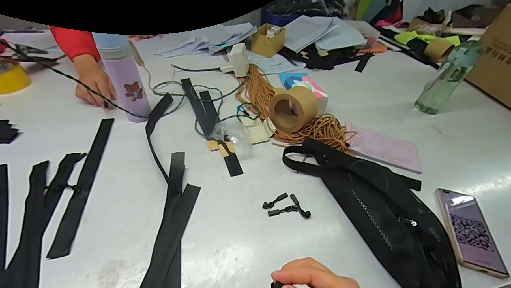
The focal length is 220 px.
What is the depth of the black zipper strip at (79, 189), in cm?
47.3
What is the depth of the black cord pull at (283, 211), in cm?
43.9
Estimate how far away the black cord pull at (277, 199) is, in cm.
45.3
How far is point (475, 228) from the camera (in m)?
0.428
